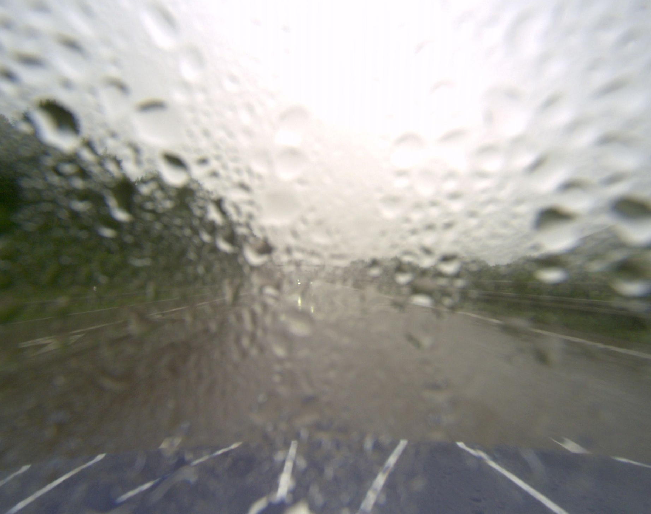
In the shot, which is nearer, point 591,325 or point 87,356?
point 87,356

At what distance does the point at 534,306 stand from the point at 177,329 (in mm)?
11669

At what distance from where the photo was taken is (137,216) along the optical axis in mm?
36043

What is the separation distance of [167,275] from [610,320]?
125 feet

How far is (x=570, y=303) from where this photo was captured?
9.47 meters

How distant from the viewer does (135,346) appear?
7.73 m

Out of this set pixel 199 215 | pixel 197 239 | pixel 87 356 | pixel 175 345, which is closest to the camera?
pixel 87 356

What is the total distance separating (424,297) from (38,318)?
19.7 meters

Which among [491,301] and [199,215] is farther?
[199,215]

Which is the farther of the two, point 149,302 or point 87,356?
point 149,302

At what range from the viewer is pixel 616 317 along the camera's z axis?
814 cm

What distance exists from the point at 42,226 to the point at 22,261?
1646 centimetres

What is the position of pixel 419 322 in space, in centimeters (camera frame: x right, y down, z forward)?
(295, 213, 1062)

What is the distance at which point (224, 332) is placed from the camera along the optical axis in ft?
31.7

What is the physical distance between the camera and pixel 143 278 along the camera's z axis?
31.3 m

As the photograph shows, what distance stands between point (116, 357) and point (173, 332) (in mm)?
3031

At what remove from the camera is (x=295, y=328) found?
32.9 ft

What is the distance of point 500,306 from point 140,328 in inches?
526

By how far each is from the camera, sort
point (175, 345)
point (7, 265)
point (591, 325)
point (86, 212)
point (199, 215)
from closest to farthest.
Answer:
point (175, 345), point (591, 325), point (7, 265), point (86, 212), point (199, 215)

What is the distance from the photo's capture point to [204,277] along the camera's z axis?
164ft

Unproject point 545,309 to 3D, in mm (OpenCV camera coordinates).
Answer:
(6553, 1638, 10362)

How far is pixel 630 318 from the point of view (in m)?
7.84

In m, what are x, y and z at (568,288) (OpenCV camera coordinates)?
(6.82, 0.93, 9.87)
